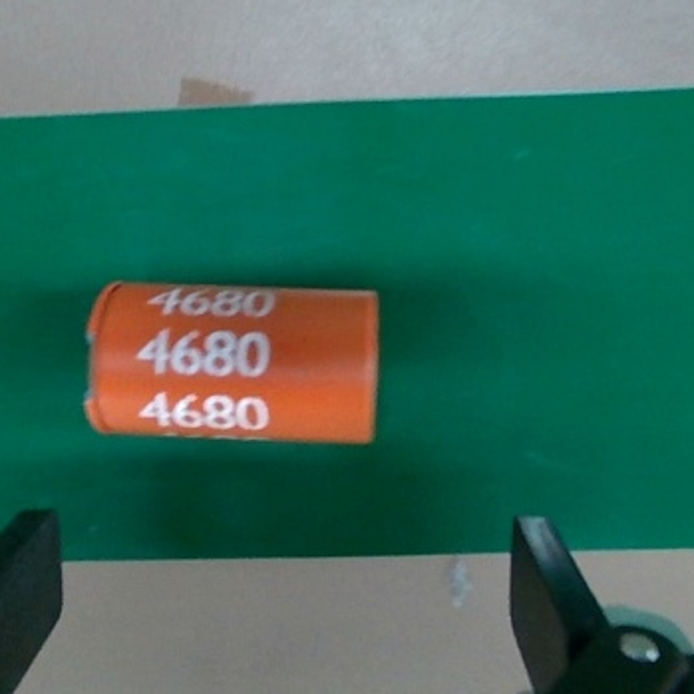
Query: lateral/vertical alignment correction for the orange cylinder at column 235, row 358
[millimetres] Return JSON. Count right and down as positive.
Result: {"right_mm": -16, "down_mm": -31}
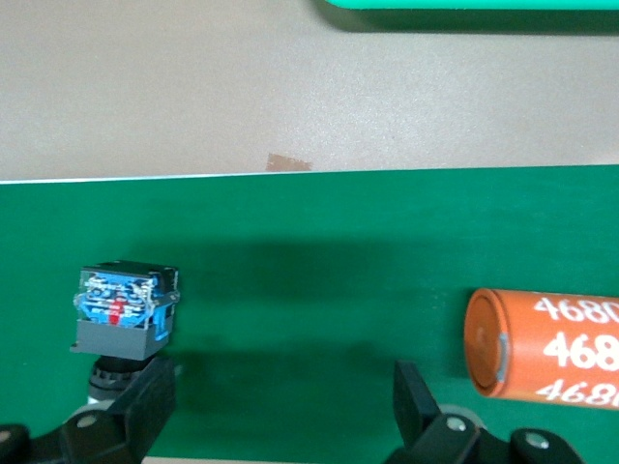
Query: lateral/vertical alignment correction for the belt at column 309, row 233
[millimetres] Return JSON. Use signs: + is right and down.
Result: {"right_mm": 10, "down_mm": -58}
